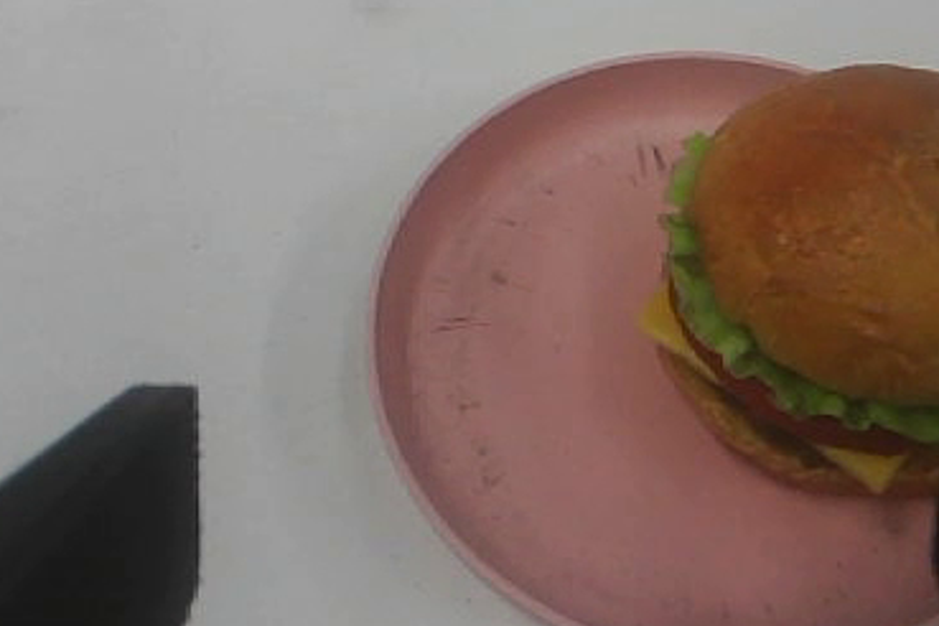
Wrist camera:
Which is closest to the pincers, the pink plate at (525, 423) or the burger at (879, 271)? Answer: The burger
